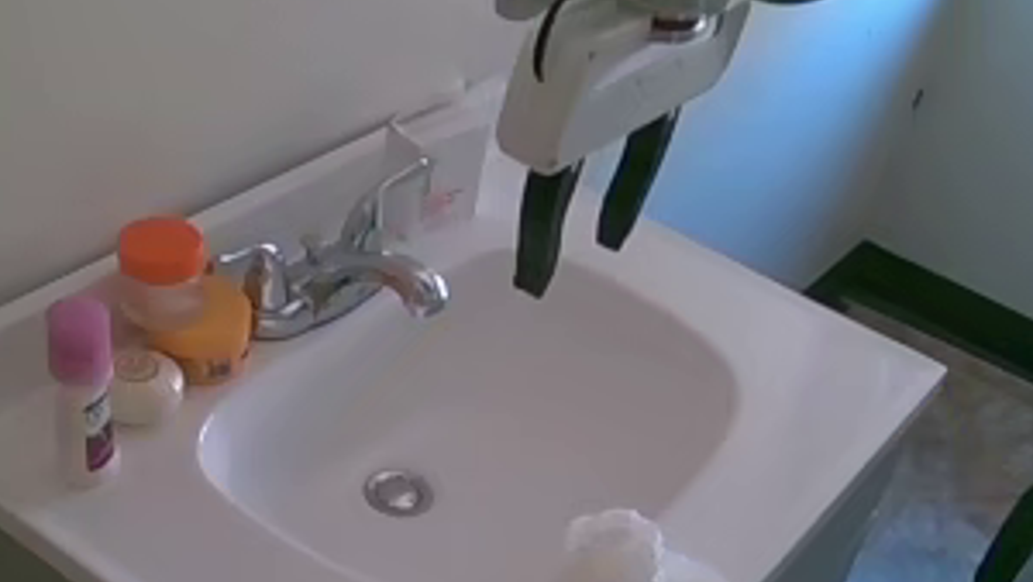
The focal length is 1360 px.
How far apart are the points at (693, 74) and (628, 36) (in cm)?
10.6
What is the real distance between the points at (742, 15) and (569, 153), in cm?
16.4
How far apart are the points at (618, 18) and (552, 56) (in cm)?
4.1
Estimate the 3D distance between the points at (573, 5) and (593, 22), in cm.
1.4
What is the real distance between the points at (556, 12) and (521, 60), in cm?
3.4
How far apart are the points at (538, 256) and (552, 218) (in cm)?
3.0
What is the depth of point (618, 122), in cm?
72.7
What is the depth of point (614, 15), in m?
0.67
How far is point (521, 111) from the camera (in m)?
0.68
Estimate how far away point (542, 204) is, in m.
0.75
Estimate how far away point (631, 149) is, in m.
0.81
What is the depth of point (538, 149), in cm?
68.3
